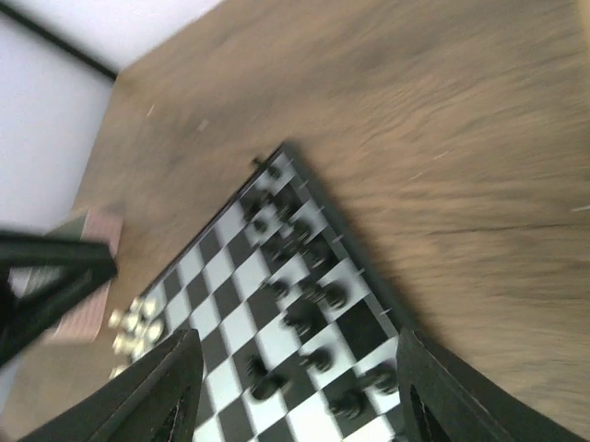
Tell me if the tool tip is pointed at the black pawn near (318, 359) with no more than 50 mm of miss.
no

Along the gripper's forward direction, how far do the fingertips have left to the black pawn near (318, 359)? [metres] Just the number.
0.107

